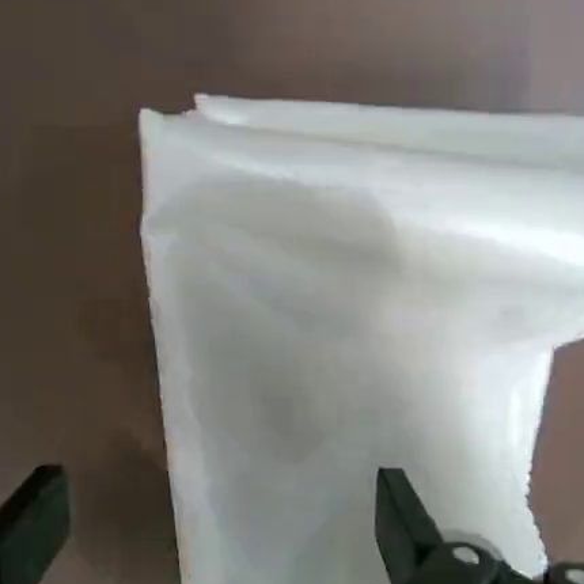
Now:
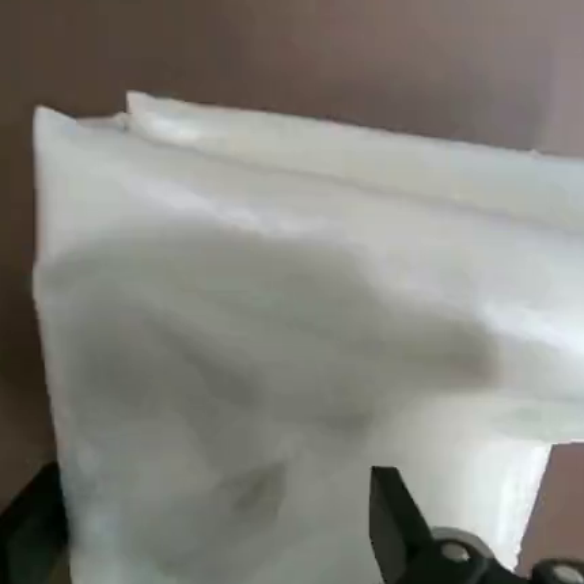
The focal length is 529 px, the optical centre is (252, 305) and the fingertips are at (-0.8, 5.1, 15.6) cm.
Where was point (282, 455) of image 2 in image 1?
[328, 375]
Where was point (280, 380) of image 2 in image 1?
[326, 304]
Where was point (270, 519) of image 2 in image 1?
[322, 438]
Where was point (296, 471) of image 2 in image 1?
[340, 392]
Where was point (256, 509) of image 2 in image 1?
[310, 426]
